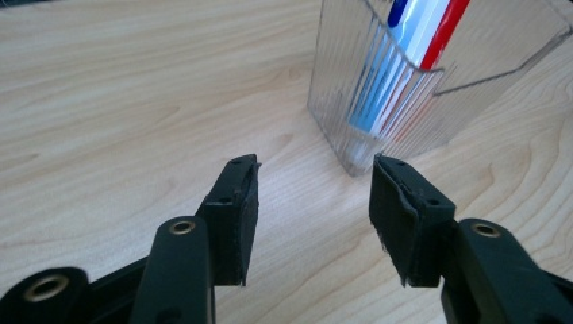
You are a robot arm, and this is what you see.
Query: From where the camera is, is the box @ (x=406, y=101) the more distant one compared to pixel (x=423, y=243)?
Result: yes
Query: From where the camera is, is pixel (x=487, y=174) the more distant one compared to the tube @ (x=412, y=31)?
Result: yes
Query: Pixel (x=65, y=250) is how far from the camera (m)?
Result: 0.170 metres
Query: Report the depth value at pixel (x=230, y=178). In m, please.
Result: 0.086 metres
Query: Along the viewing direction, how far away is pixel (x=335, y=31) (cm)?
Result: 16.9 centimetres
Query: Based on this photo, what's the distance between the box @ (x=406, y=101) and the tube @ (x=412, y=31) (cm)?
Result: 6.3 centimetres
